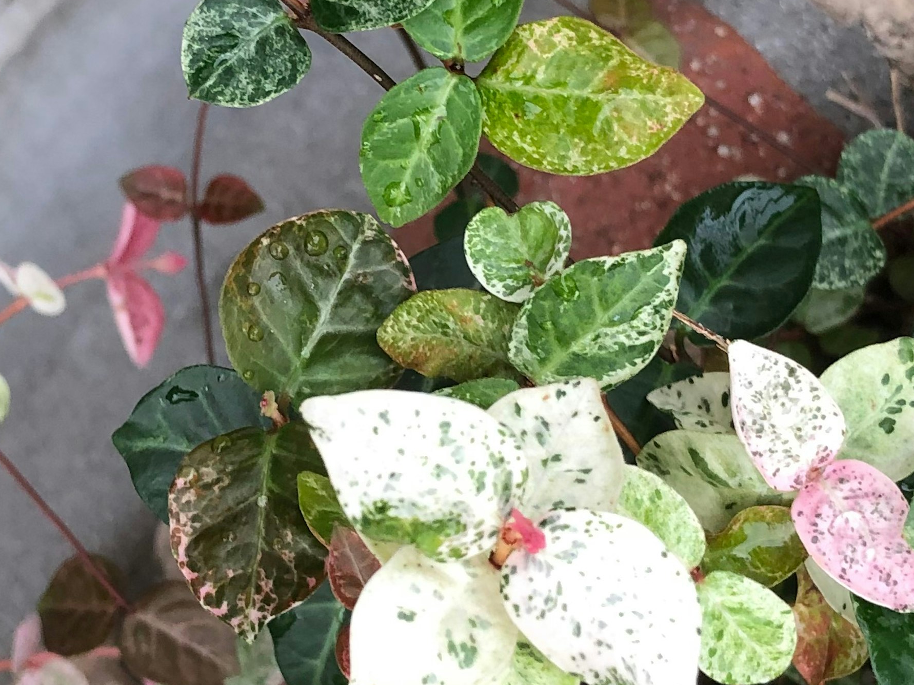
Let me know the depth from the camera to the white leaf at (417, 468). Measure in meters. roughly 0.312 m
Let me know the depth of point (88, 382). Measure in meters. roughly 0.749 m
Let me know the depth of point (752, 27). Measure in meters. roughly 0.556 m
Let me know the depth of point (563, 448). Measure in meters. roughly 0.331 m
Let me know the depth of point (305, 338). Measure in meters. roughly 0.364 m
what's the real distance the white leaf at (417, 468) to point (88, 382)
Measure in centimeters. roughly 44.9 cm
